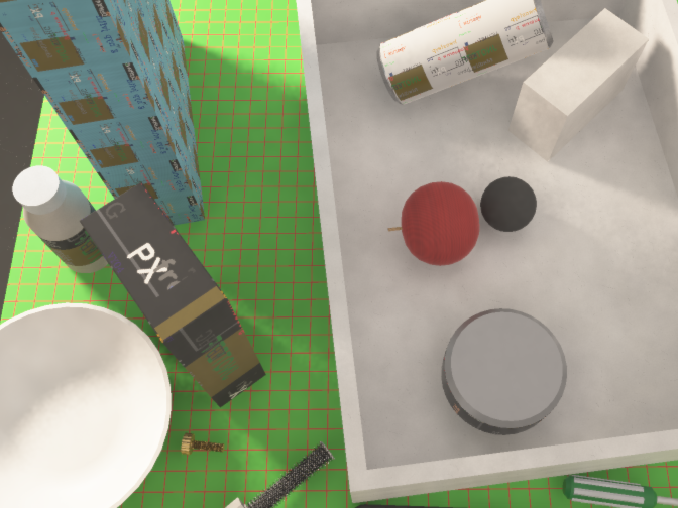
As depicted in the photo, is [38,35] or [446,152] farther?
[446,152]

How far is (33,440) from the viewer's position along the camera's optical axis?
54.0cm

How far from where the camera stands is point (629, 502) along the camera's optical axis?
0.497 meters

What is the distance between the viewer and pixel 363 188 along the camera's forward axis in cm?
61.1

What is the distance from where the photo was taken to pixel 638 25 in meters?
0.635

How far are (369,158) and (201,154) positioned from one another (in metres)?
0.140

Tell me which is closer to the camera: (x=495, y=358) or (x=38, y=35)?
(x=38, y=35)

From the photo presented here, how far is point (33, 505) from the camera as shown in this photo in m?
0.513

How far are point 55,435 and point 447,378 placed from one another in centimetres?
27.8

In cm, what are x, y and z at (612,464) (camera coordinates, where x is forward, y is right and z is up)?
(49.1, 18.2, -14.0)

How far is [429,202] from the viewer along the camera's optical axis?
536 mm

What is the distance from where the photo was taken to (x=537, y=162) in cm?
61.5

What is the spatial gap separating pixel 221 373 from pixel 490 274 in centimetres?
22.0

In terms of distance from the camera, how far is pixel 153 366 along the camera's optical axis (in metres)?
0.533

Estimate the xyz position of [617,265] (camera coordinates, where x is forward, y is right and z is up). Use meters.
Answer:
(0.577, 0.217, -0.009)

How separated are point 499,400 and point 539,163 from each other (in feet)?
0.700
